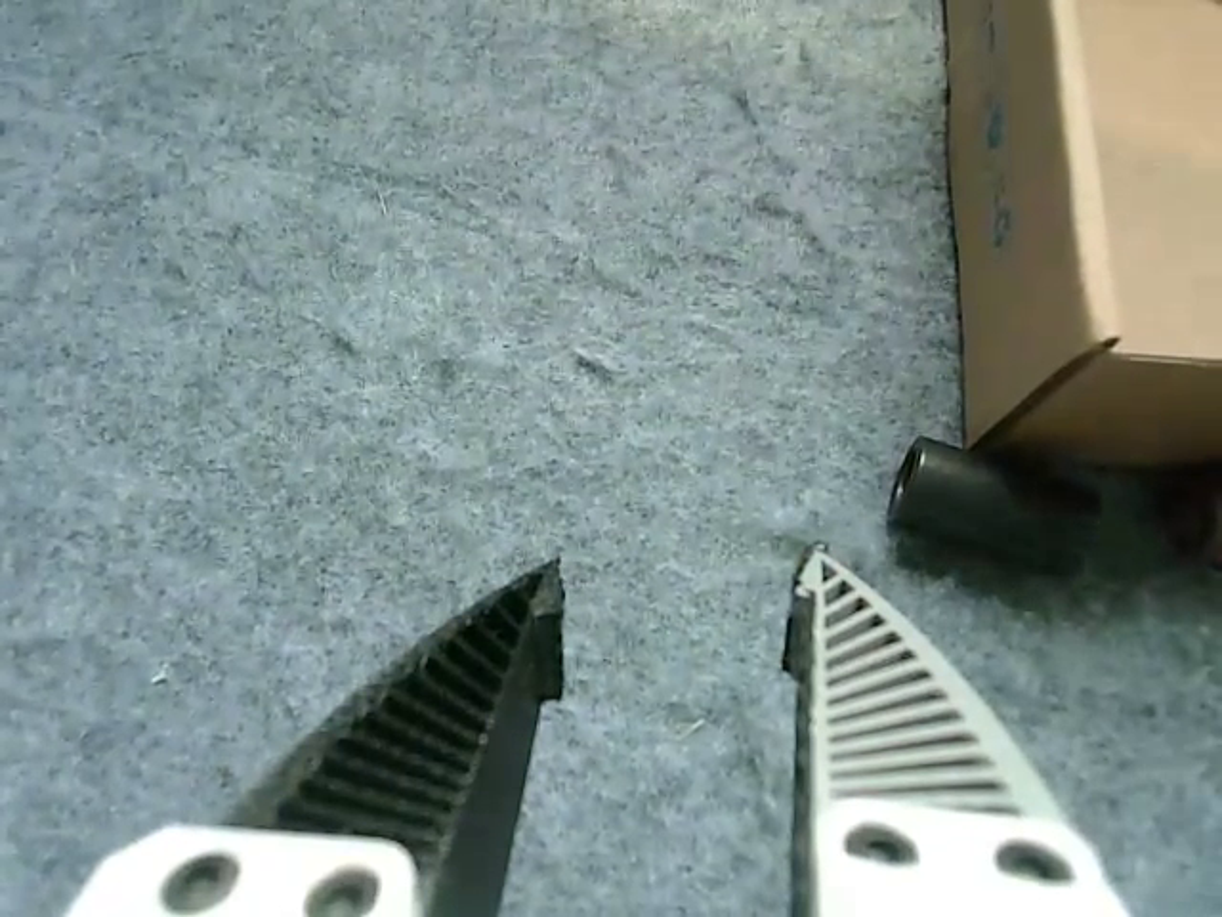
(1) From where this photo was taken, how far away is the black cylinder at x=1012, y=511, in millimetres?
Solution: 161 millimeters
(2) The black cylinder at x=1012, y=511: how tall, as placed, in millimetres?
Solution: 15 millimeters
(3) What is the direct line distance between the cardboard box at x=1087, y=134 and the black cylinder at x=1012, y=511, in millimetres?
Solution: 66 millimeters
